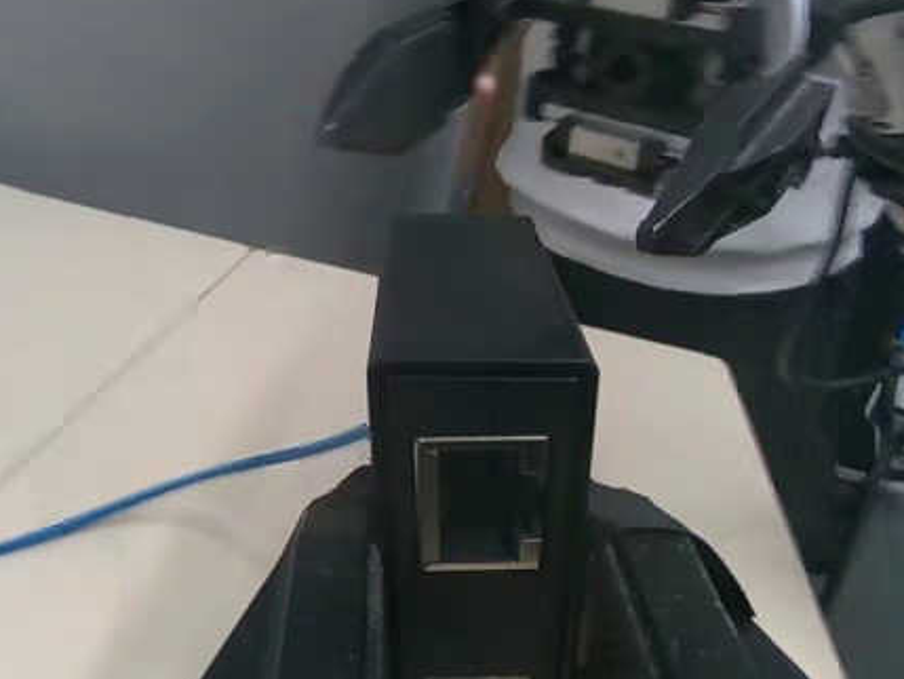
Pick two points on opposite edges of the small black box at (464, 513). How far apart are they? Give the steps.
Physical size: about 1.9 cm
Edges: (378, 513), (584, 513)
Apparent size = 584 - 378 = 206 px
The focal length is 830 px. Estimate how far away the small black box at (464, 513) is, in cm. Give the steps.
Depth = focal length * physical size / apparent size = 830 * 1.9 / 206 = 7.7 cm
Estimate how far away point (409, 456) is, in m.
0.07
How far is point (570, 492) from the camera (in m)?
0.07
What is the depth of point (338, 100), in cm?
19.7
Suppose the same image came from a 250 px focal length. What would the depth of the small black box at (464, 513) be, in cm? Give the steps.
Depth = focal length * physical size / apparent size = 250 * 1.9 / 206 = 2.3 cm
